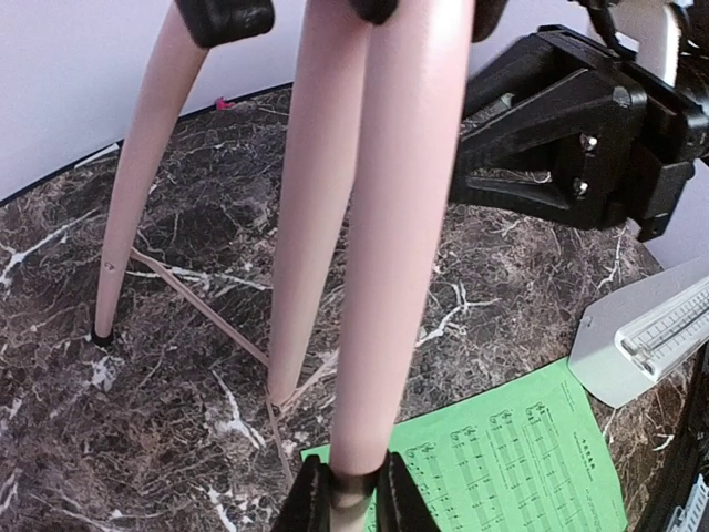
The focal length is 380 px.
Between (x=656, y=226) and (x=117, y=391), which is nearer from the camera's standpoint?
(x=656, y=226)

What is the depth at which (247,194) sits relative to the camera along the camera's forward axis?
1.235ft

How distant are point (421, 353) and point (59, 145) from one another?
1.508 ft

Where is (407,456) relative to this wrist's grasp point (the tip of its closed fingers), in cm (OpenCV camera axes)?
(4.7, 9.5, 18.2)

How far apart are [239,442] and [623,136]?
0.294 meters

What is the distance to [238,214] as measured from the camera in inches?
14.22

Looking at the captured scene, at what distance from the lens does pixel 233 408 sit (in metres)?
0.267

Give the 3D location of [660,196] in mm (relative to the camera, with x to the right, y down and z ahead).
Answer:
(121, -27, 109)

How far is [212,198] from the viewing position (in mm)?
364

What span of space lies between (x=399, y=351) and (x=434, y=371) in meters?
0.277

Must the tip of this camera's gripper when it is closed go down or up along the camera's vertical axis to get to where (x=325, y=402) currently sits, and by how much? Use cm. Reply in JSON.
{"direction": "down", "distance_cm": 5.2}

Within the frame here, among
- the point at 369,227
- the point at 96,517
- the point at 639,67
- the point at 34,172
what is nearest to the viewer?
the point at 369,227

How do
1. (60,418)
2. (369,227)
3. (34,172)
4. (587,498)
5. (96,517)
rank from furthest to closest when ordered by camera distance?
(34,172)
(587,498)
(60,418)
(96,517)
(369,227)

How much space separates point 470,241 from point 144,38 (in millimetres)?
432

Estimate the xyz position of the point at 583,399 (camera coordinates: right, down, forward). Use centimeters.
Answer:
(25.1, 13.9, 33.1)

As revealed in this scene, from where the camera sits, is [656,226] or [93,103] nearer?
[656,226]

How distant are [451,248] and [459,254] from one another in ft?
0.034

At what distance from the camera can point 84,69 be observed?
30.4 cm

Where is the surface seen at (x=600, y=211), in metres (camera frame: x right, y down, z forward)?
(0.108, -0.024, 0.134)

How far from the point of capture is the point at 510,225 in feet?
1.436

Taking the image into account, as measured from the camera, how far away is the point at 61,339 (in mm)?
257

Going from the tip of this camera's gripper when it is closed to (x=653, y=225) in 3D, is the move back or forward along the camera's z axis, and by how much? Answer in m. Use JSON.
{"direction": "forward", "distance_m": 0.027}

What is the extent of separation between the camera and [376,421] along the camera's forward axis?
69 millimetres

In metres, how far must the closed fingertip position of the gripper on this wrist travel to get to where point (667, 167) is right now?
0.146

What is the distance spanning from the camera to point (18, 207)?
30.5 centimetres

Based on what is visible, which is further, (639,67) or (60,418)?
(60,418)

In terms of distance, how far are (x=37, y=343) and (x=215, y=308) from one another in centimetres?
17.0
